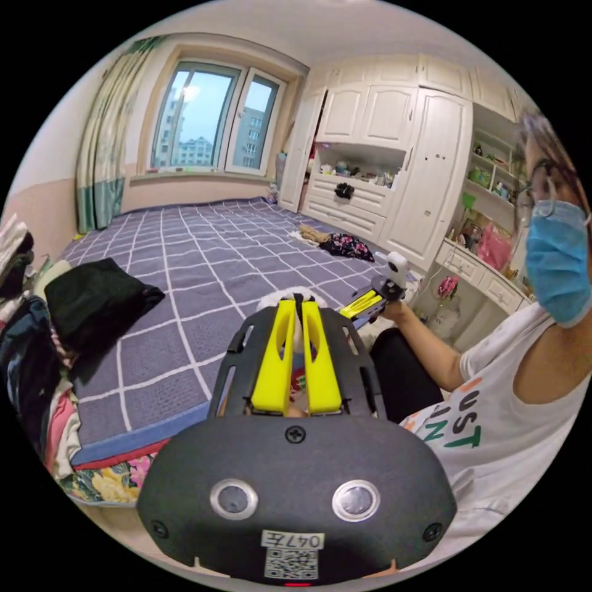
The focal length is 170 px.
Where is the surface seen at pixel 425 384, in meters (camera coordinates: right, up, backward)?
(0.301, -0.198, -0.319)

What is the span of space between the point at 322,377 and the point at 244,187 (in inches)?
81.87

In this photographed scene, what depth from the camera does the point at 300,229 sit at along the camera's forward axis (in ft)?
3.677

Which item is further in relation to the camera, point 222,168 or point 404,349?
point 222,168

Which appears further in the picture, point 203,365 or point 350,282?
point 350,282

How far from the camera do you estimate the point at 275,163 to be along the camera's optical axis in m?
1.656

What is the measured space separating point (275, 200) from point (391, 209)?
1338mm

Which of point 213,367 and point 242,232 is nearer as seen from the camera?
point 213,367

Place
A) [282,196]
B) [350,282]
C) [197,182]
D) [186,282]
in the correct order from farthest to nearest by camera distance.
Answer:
[282,196] → [197,182] → [350,282] → [186,282]

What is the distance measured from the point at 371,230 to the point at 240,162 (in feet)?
5.253

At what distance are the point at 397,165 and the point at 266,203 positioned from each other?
145.3 cm

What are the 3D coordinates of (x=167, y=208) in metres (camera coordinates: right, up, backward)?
(-1.191, 0.837, -1.184)

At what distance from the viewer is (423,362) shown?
1.118ft

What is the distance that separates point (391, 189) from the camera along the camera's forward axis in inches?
39.54

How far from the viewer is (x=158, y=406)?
0.201 m

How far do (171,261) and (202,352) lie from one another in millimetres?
466

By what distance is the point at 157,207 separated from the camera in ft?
3.676

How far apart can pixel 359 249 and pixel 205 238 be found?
93.3cm

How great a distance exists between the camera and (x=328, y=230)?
1436 mm

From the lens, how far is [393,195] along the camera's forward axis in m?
1.001

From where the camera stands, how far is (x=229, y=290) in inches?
20.48

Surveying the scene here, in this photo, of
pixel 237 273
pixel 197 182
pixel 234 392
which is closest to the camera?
pixel 234 392

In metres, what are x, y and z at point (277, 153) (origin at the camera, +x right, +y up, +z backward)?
(-0.233, 1.683, -1.568)
